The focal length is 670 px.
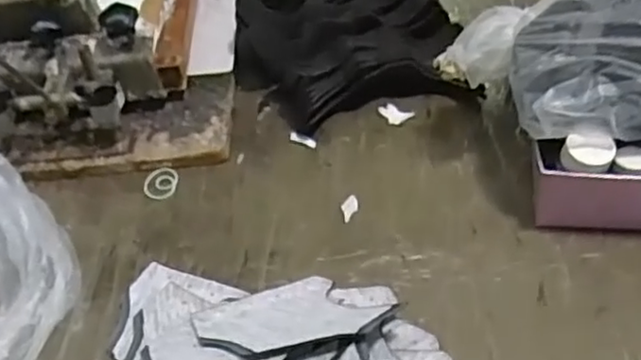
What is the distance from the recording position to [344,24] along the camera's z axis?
73.3 centimetres

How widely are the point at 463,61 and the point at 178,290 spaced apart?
0.295 metres

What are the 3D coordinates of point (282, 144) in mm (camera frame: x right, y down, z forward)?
(-38, -35, 671)

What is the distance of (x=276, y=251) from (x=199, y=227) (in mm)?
83

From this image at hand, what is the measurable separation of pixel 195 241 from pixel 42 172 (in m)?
0.186

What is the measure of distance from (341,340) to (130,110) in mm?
390

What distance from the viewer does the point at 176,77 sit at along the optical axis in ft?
2.286

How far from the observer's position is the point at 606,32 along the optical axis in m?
0.511

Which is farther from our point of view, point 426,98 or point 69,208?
point 426,98

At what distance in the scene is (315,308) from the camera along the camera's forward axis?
1.561ft

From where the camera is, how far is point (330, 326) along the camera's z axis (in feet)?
1.441

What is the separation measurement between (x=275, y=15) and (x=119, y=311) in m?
0.362

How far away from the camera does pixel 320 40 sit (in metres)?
0.734

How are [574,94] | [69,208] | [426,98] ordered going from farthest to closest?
[426,98], [69,208], [574,94]

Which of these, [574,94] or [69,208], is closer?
[574,94]

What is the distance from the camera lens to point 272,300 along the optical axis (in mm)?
497

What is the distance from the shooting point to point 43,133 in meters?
0.698

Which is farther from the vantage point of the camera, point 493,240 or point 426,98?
point 426,98

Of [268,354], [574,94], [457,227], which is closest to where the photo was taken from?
[268,354]

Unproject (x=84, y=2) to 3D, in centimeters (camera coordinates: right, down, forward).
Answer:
(-22.8, -17.1, 66.7)

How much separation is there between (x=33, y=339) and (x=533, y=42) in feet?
1.435

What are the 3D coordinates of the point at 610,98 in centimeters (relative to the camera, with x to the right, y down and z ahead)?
(21.1, -5.9, 49.7)

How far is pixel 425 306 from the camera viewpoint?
1.635 feet
